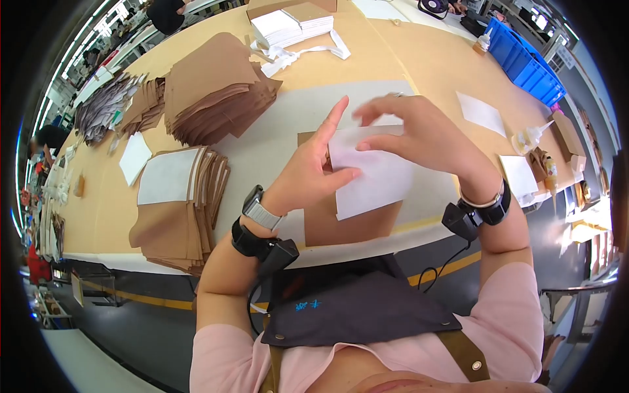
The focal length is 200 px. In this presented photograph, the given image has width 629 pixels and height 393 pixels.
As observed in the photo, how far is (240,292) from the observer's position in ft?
0.87

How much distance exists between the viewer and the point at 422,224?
33.4 cm

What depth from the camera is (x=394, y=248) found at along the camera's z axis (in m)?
0.34

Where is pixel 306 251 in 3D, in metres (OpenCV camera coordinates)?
(-0.022, 0.084, 0.331)

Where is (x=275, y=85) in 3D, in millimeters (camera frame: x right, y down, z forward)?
(-107, -281, 424)

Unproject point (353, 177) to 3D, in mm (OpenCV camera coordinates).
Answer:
(44, -30, 255)

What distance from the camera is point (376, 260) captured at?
0.47 metres

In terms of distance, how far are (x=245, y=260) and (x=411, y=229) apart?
27.9cm

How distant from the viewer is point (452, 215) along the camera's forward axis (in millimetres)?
207

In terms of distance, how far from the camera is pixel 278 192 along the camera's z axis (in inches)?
9.38

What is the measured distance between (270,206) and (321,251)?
131 millimetres

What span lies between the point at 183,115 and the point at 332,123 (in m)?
0.29

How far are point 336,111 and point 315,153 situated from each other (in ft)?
0.19

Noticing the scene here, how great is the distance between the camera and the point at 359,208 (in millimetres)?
300

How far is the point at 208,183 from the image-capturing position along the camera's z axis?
334mm

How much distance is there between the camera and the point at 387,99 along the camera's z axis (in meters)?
0.18

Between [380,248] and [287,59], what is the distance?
1.734ft
